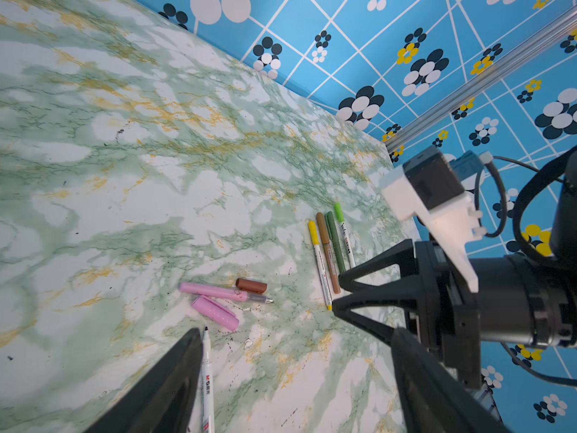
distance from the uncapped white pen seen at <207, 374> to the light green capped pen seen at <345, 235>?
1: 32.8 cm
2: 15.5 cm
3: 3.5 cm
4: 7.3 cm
1

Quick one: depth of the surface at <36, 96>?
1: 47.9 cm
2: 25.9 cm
2

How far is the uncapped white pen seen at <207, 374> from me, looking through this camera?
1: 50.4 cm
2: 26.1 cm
2

